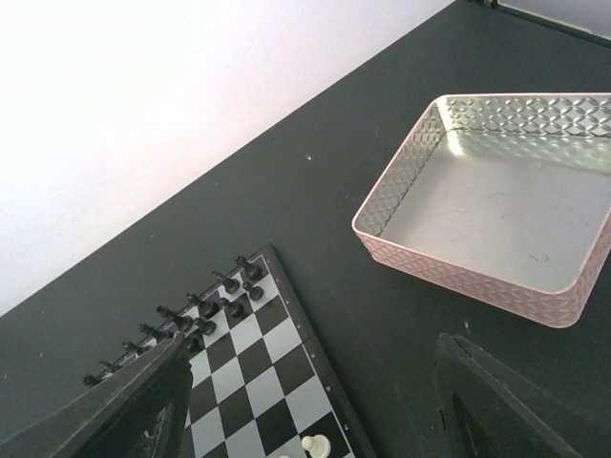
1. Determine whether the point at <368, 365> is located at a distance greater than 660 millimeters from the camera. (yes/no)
no
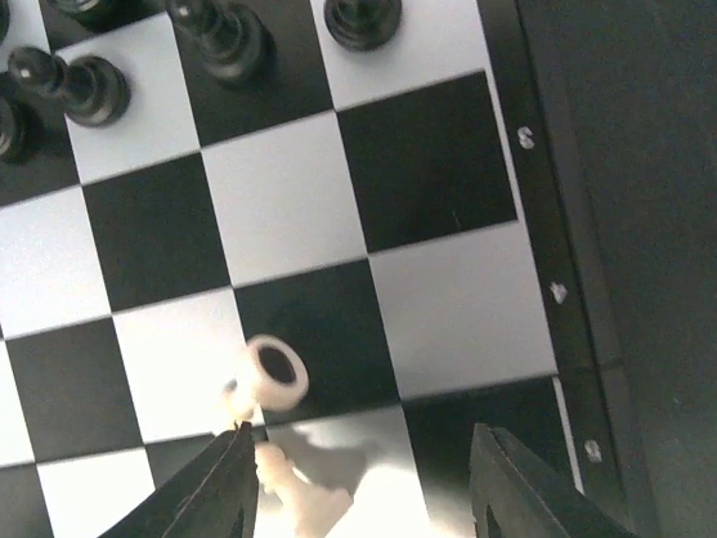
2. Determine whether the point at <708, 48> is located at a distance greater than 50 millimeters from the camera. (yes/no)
yes
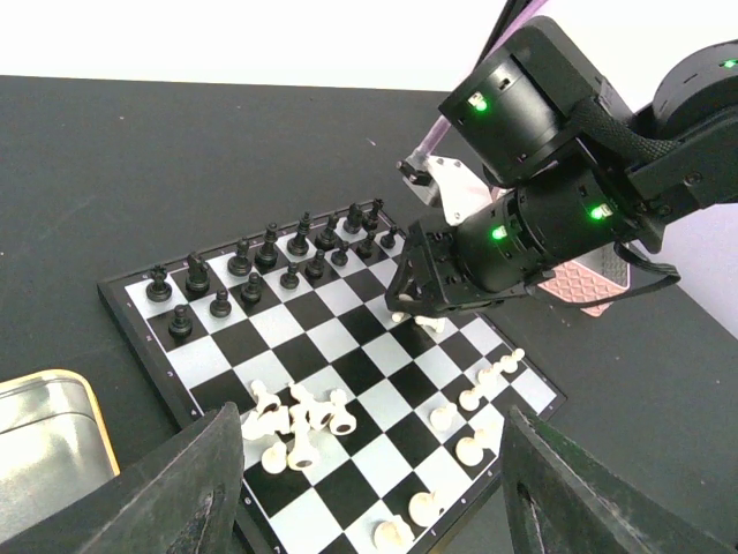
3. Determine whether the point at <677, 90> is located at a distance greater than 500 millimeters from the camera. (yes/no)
no
